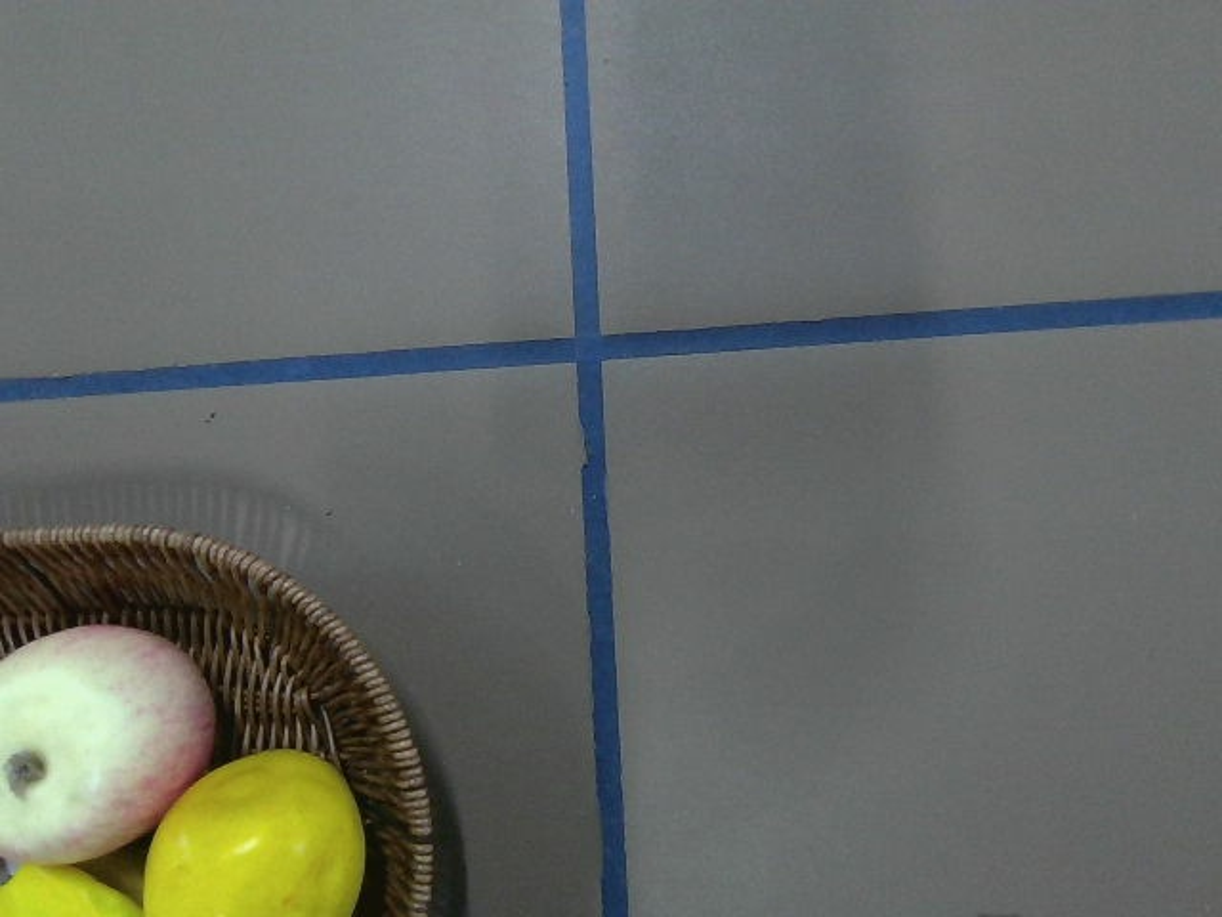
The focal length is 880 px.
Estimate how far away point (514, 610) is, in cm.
35.0
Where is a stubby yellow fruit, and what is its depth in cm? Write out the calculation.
Location: (264, 835)
Opposite edges: (155, 833), (361, 833)
Size in pixels = 361 - 155 = 206 px
Actual size ≈ 6.3 cm
Distance from the camera = focal length × actual size / size in pixels = 880 × 6.3 / 206 = 26.9 cm
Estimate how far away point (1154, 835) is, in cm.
32.6
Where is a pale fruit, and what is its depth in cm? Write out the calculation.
Location: (107, 717)
Opposite edges: (107, 625), (107, 851)
Size in pixels = 851 - 625 = 226 px
Actual size ≈ 7.4 cm
Distance from the camera = focal length × actual size / size in pixels = 880 × 7.4 / 226 = 28.8 cm
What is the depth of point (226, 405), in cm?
36.5
